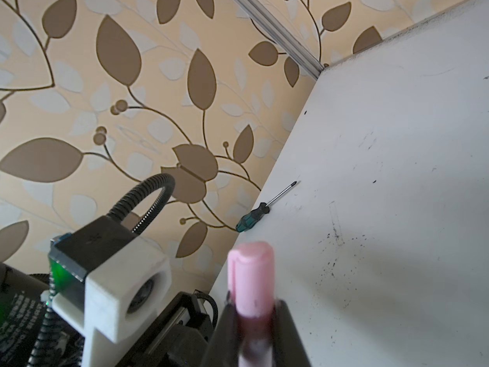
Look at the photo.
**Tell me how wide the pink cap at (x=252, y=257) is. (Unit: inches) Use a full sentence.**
The span of the pink cap at (x=252, y=257) from edge to edge is 0.6 inches.

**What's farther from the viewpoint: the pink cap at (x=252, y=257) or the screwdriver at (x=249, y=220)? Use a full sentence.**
Between the screwdriver at (x=249, y=220) and the pink cap at (x=252, y=257), the one that lies farther from the camera is the screwdriver.

